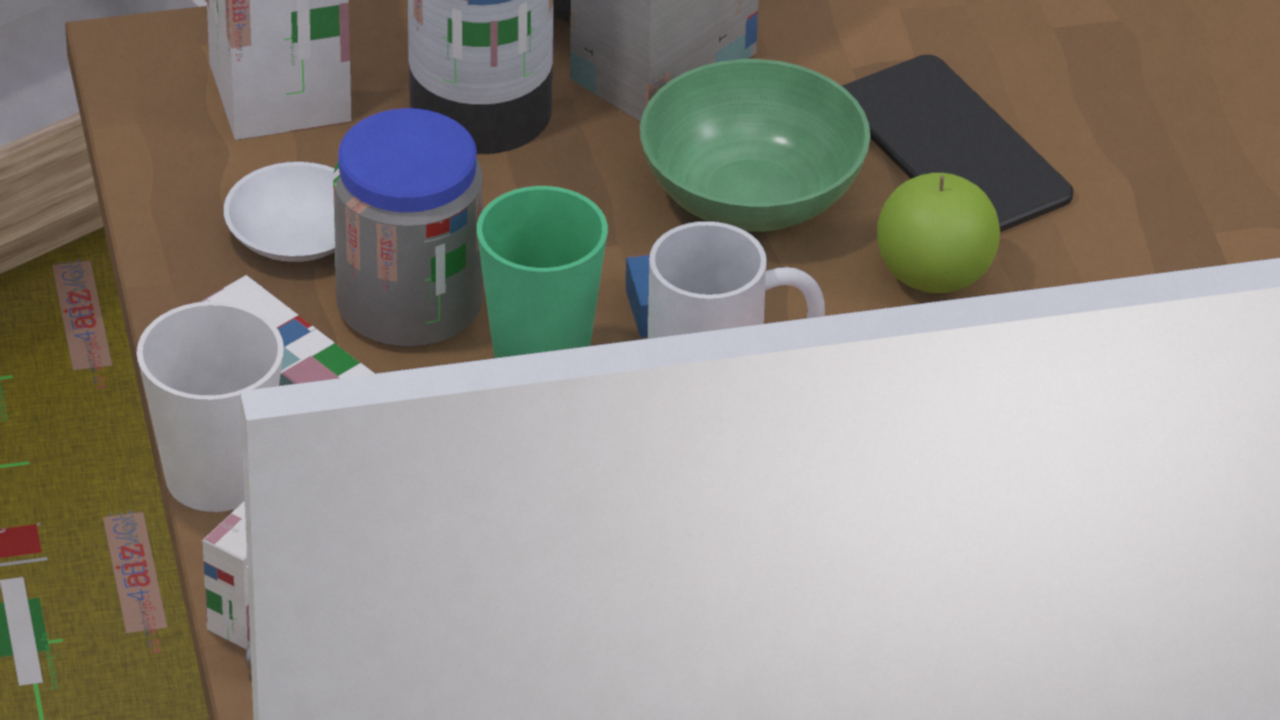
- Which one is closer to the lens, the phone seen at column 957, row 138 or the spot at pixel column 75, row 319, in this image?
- the phone seen at column 957, row 138
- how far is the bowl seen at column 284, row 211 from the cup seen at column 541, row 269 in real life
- 0.26 meters
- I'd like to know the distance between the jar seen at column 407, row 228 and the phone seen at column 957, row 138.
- 0.39 meters
